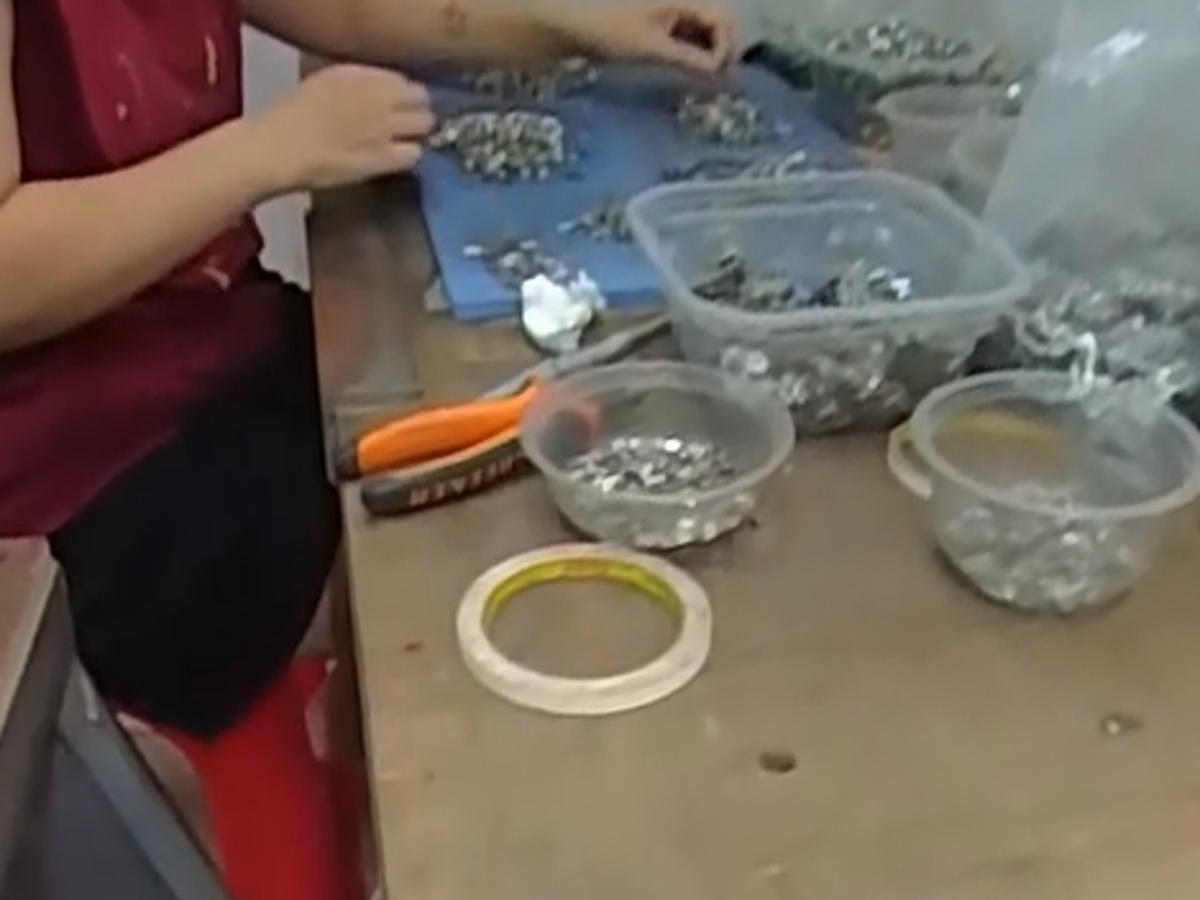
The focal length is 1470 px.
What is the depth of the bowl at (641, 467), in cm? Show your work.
Endpoints: (520, 437), (796, 437)
True size ≈ 12.2 cm
Size in pixels = 796 - 520 = 276 px
Depth = focal length × true size / size in pixels = 1470 × 12.2 / 276 = 65.0 cm
